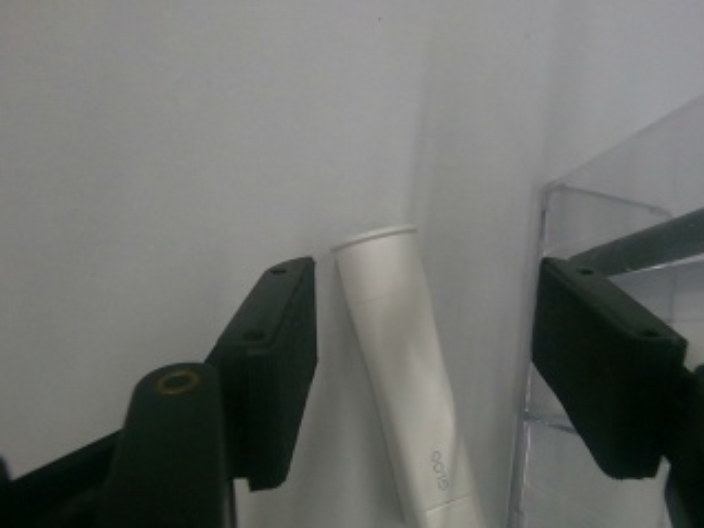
Estimate the distance that separates pixel (500, 445) and pixel (212, 322). (Unit: inches) Roughly is fine.
Answer: A straight line from pixel (500, 445) to pixel (212, 322) would be 4 inches long.
Estimate the distance that separates pixel (232, 368) and pixel (533, 133). (Unit: inches) Roughly is fine.
Answer: A straight line from pixel (232, 368) to pixel (533, 133) would be 6 inches long.
Estimate the distance that separates pixel (139, 357) and pixel (405, 251). (Unit: inches) Roughly is fine.
Answer: A straight line from pixel (139, 357) to pixel (405, 251) would be 3 inches long.
